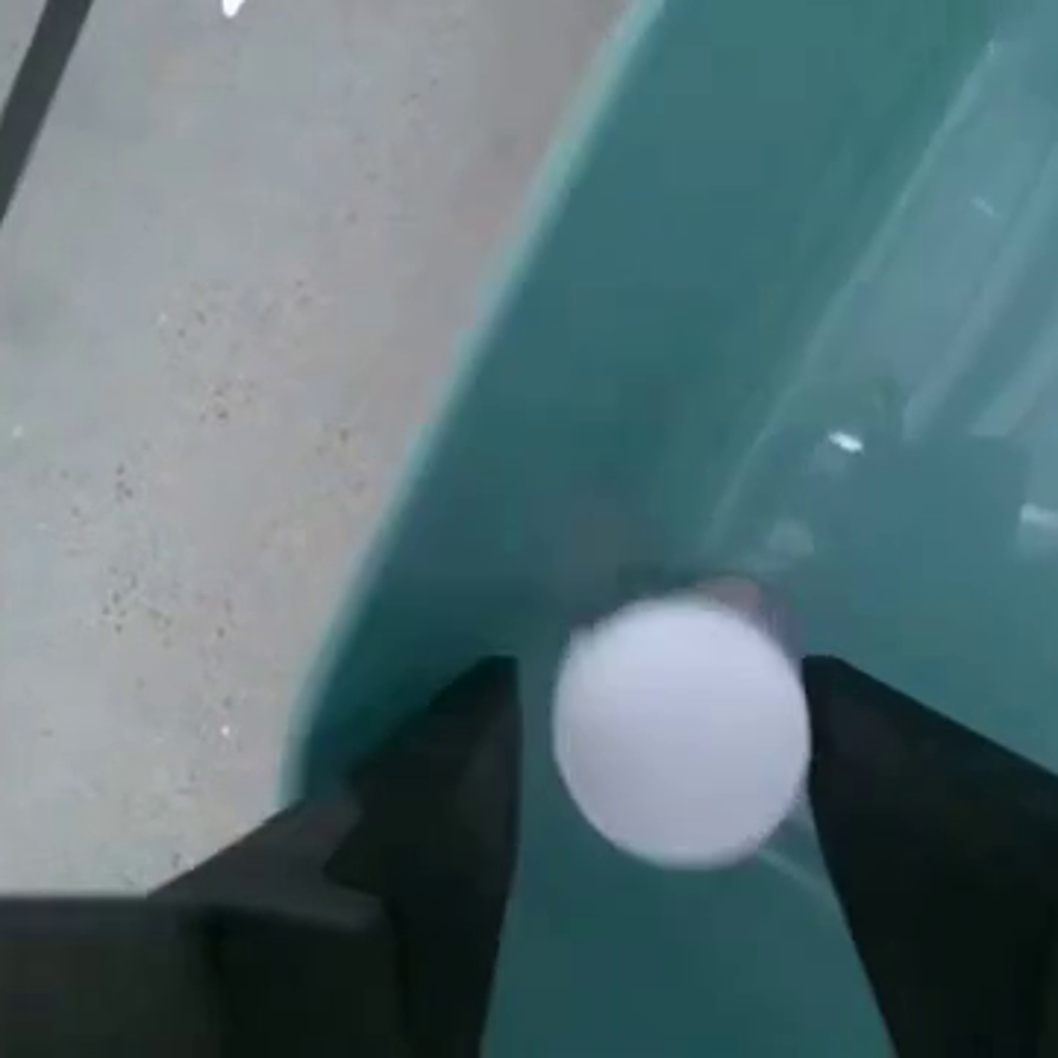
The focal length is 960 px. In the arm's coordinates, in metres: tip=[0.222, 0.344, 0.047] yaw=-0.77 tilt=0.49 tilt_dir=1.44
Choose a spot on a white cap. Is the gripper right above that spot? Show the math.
White cap: at (677, 703)
Spot straight below the gripper: (666, 704)
Gap right in the image ≈ 0.004 m
Gap up in the image ≈ 0.002 m
Image right, in the arm's axes = (cos(yaw), sin(yaw)) = (cos(-0.77), sin(-0.77)) = (0.718, -0.696)
Image up, in the arm's axes = (-sin(yaw), cos(yaw)) = (0.696, 0.718)
Move = gap right × image right + gap up × image up = 0.004 × (0.718, -0.696) + 0.002 × (0.696, 0.718) = (0.004, -0.001) m
Target = tip + move = (0.222, 0.344) + (0.004, -0.001) = (0.226, 0.343) m
Distance to move = √(0.004² + (-0.001)²) = 0.004 m
Lined up (within 0.02 m)? 0.004 < 0.02, so yes
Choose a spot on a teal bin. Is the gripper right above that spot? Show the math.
Teal bin: at (985, 339)
Spot straight below the gripper: (666, 704)
Gap right in the image ≈ 0.038 m
Gap up in the image ≈ 0.050 m
Image right, in the arm's axes = (cos(yaw), sin(yaw)) = (cos(-0.77), sin(-0.77)) = (0.718, -0.696)
Image up, in the arm's axes = (-sin(yaw), cos(yaw)) = (0.696, 0.718)
Move = gap right × image right + gap up × image up = 0.038 × (0.718, -0.696) + 0.050 × (0.696, 0.718) = (0.062, 0.009) m
Target = tip + move = (0.222, 0.344) + (0.062, 0.009) = (0.284, 0.353) m
Distance to move = √(0.062² + 0.009²) = 0.063 m
Lined up (within 0.02 m)? 0.063 ≥ 0.02, so no
